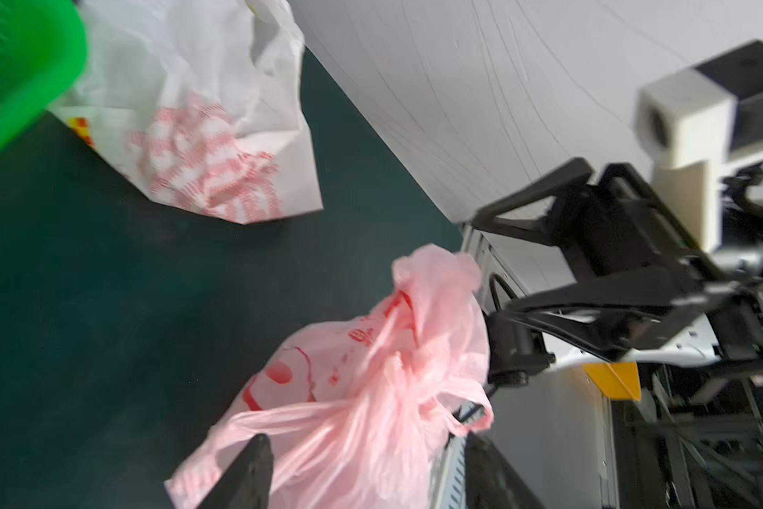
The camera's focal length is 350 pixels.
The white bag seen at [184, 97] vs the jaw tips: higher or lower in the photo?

higher

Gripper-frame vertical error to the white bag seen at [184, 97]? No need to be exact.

up by 7 cm

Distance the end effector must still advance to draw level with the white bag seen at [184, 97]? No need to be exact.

27 cm

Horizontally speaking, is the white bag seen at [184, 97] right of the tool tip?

no

